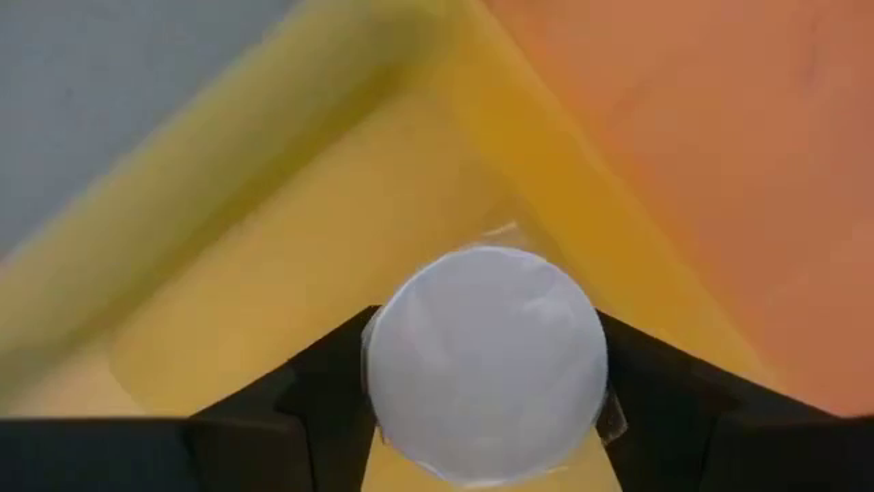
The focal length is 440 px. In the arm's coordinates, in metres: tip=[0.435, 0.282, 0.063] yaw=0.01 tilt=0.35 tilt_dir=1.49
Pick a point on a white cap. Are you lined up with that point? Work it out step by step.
White cap: pixel (486, 346)
Going straight down, the gripper lands at: (481, 327)
Offset right in the picture ≈ -0.002 m
Offset up in the picture ≈ 0.002 m
Picture right, in the arm's axes = (cos(yaw), sin(yaw)) = (cos(0.01), sin(0.01)) = (1.000, 0.010)
Picture up, in the arm's axes = (-sin(yaw), cos(yaw)) = (-0.010, 1.000)
Move = offset right * picture right + offset up * picture up = -0.002 * (1.000, 0.010) + 0.002 * (-0.010, 1.000) = (-0.002, 0.002) m
Goal = tip + move = (0.435, 0.282) + (-0.002, 0.002) = (0.433, 0.284) m
Length of the move = sqrt((-0.002)^2 + 0.002^2) = 0.003 m
Lined up (within 0.02 m)? 0.003 < 0.02, so yes
